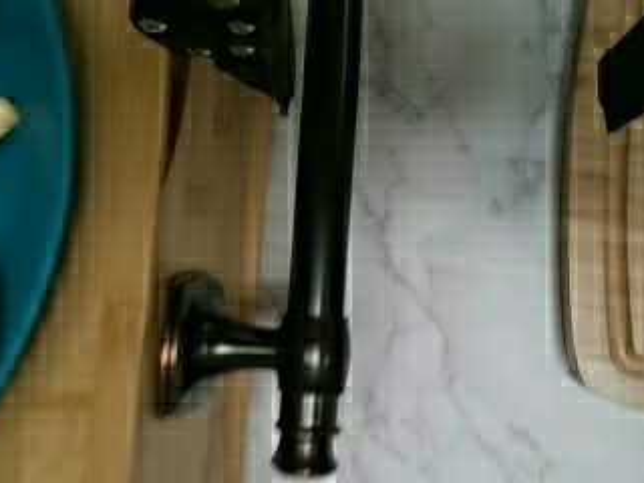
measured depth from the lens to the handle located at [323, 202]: 22.6 cm
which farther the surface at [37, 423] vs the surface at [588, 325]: the surface at [588, 325]
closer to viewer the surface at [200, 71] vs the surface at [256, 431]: the surface at [200, 71]
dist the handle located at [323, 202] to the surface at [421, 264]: 9.8 cm
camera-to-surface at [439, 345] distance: 30.3 cm
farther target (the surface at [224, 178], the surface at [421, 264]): the surface at [421, 264]
